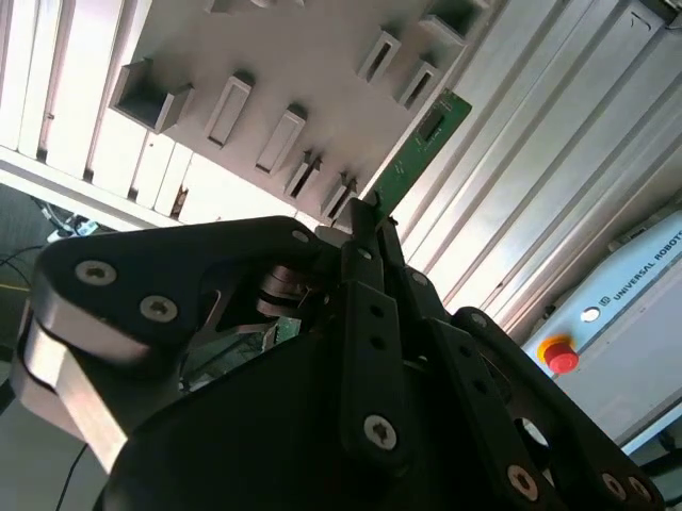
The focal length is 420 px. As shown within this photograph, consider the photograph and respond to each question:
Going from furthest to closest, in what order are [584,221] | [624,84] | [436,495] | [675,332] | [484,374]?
[675,332] → [584,221] → [624,84] → [484,374] → [436,495]

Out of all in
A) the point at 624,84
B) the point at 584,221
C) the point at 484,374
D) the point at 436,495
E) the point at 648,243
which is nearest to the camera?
the point at 436,495

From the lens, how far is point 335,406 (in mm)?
70

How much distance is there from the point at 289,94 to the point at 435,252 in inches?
7.80

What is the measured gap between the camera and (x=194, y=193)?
0.379 m

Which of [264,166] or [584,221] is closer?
[264,166]

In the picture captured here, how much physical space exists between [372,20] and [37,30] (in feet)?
0.820

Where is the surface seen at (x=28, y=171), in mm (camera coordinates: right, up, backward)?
(-278, 72, -373)

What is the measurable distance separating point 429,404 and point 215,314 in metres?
0.053

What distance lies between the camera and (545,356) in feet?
1.357

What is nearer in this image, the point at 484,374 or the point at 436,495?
the point at 436,495

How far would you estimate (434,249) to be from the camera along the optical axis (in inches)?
16.03

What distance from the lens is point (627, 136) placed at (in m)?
0.351

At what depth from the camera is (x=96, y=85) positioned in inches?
13.07

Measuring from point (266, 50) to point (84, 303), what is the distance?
291 mm

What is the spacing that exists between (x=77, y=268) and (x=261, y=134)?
28.8 centimetres

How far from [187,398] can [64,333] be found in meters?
0.025

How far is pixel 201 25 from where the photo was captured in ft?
0.997

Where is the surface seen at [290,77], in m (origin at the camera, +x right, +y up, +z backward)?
(-0.038, 0.134, -0.322)

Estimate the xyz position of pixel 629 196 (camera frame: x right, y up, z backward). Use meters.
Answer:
(0.262, 0.051, -0.378)

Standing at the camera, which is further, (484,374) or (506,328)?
(506,328)

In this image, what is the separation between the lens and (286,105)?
333 mm

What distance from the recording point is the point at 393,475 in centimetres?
6.1
